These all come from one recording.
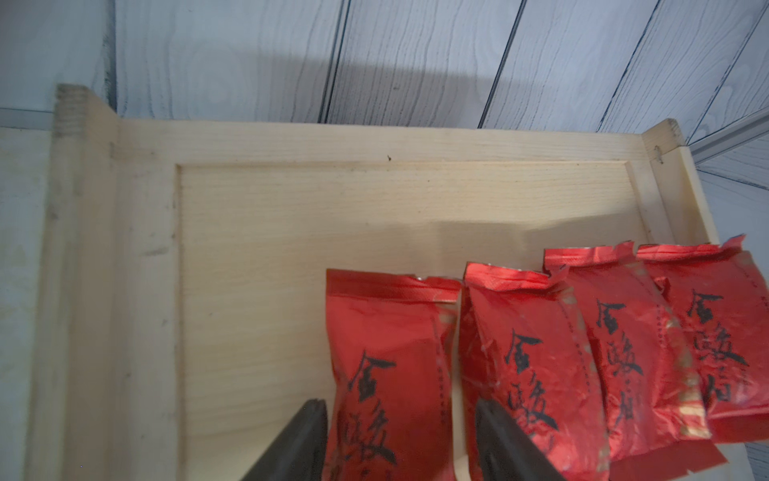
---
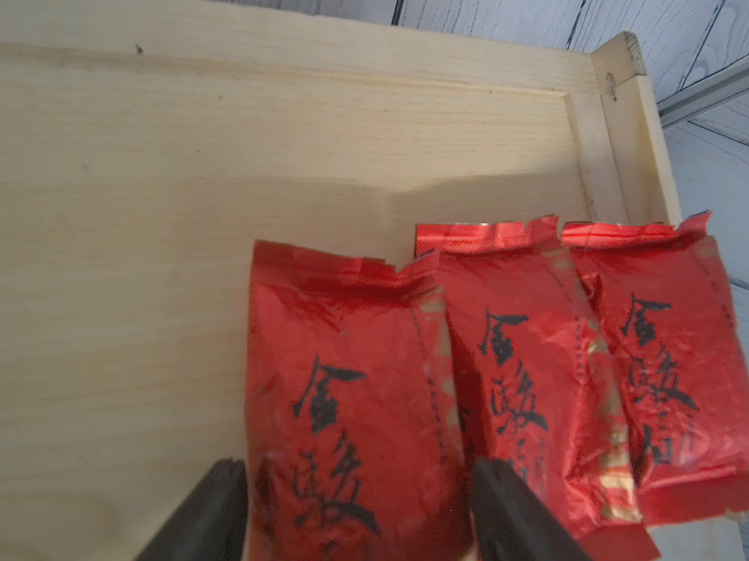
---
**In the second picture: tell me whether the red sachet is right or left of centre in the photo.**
Right.

